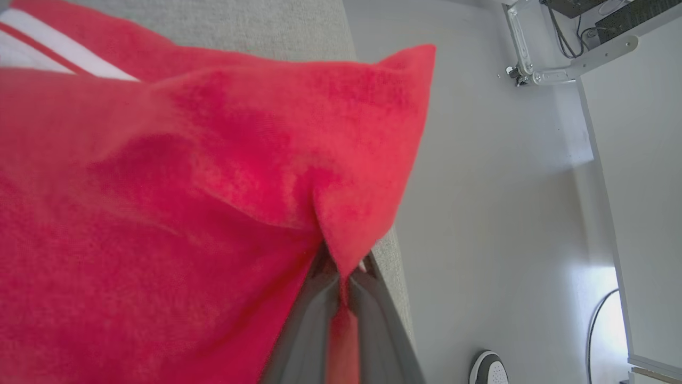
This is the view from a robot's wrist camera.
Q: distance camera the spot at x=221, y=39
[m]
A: 0.169
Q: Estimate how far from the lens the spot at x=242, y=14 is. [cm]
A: 17.9
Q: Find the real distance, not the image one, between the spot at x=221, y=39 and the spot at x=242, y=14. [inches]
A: 1.1
